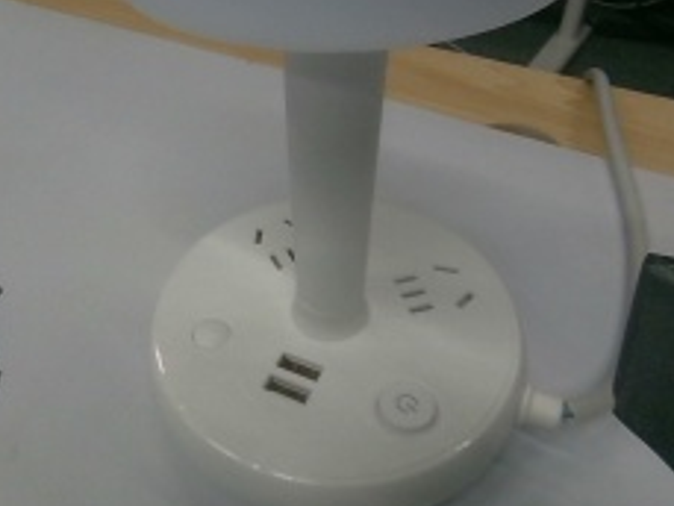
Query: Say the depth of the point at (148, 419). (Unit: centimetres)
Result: It's roughly 21.0 cm from the lens.
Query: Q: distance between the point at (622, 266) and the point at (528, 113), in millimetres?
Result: 137 mm
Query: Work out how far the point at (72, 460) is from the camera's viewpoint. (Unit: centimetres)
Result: About 19.8 cm.
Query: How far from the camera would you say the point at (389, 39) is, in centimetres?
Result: I'd estimate 10.0 cm.
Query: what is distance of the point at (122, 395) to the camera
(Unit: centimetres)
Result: It's 21.5 cm away.
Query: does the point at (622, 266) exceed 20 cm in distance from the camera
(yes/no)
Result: Yes.
